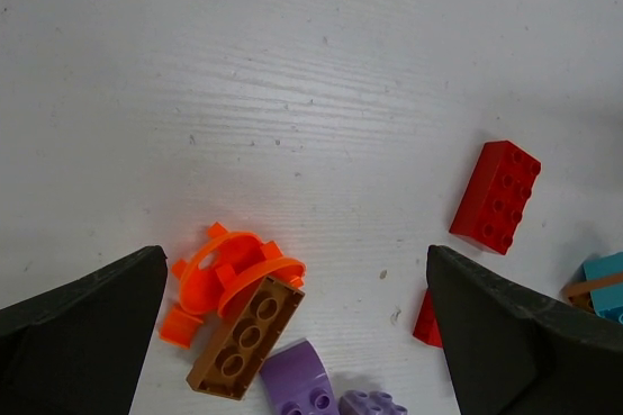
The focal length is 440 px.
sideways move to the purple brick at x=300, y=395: 0.1 centimetres right
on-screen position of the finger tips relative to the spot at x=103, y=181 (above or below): below
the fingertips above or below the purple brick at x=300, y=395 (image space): above
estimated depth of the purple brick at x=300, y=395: 22.3 centimetres
